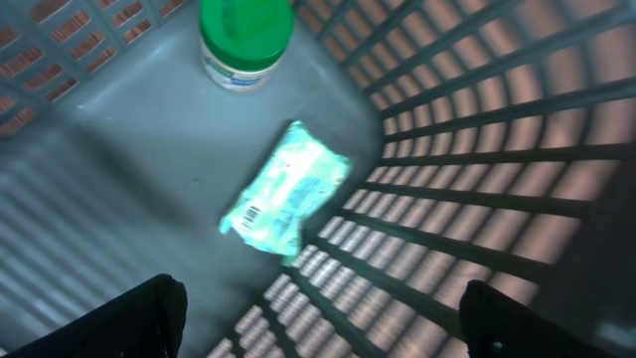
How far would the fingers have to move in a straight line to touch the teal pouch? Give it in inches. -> 8.0 inches
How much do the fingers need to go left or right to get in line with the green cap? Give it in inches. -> 2.0 inches to the left
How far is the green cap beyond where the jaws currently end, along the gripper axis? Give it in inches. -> 7.0 inches
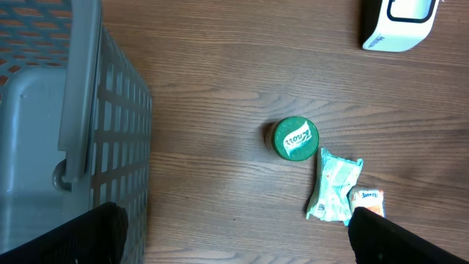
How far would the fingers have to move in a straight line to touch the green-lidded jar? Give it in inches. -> 10.0 inches
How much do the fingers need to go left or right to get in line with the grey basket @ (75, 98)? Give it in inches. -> 3.9 inches to the left
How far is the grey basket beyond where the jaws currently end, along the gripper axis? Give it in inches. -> 2.8 inches
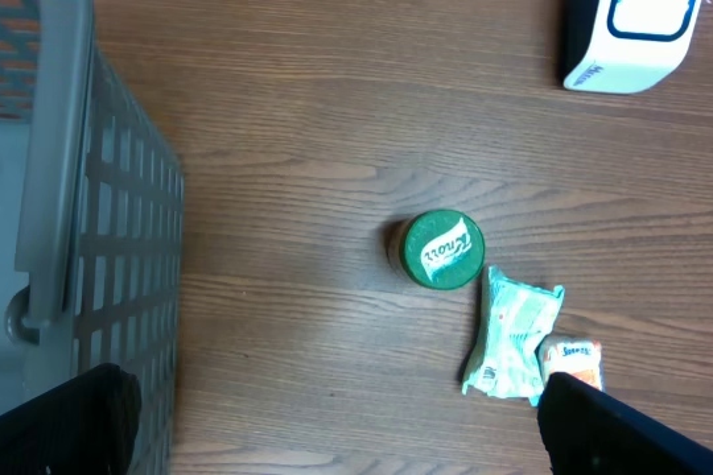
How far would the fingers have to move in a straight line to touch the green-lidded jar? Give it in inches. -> 10.0 inches
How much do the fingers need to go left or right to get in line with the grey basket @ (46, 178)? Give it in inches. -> 3.9 inches to the left
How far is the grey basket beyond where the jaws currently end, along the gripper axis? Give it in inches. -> 2.8 inches
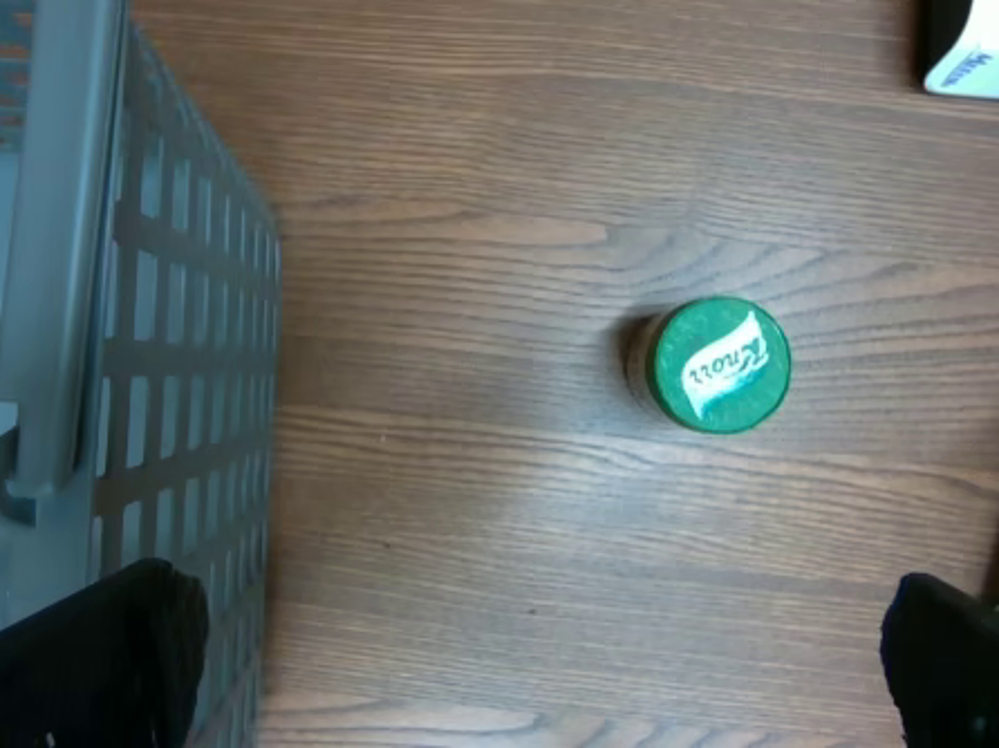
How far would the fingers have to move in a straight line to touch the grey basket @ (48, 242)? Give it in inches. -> 4.9 inches
